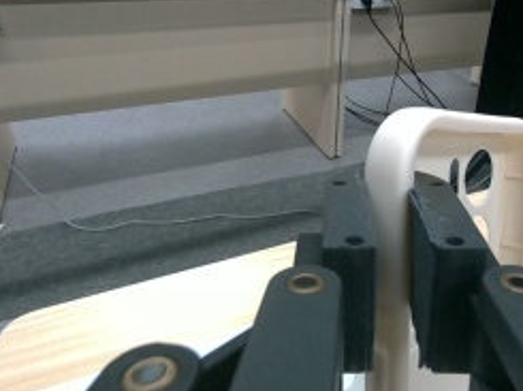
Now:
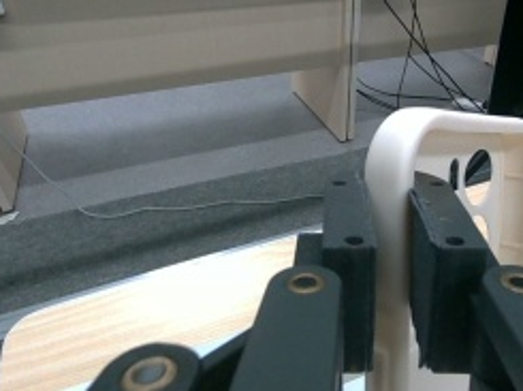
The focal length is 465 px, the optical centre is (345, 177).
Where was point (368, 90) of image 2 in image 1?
[355, 108]
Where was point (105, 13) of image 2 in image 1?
[99, 29]
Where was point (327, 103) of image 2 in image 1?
[316, 120]
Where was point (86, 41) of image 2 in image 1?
[79, 56]
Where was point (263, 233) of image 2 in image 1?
[251, 248]
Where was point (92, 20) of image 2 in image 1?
[86, 35]
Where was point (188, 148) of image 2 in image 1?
[178, 162]
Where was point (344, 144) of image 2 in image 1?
[333, 161]
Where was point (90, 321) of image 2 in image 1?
[81, 323]
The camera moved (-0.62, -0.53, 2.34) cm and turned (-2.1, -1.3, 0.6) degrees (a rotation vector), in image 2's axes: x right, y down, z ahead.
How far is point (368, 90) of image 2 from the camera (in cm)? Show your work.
In image 1: (355, 108)
Lens distortion: small
With the camera's turn undone = (355, 108) rotated by (2.1, 1.3, -0.6) degrees = (365, 90)
Disparity in x = 365 − 368 = -3 px, too small to triangulate
Depth by eye ≈ 212.7 cm
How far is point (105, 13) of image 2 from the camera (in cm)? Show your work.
In image 1: (99, 29)
Lens distortion: small
With the camera's turn undone = (99, 29) rotated by (2.1, 1.3, -0.6) degrees = (108, 14)
Disparity in x = 108 − 105 = 3 px, too small to triangulate
Depth by eye ≈ 129.0 cm
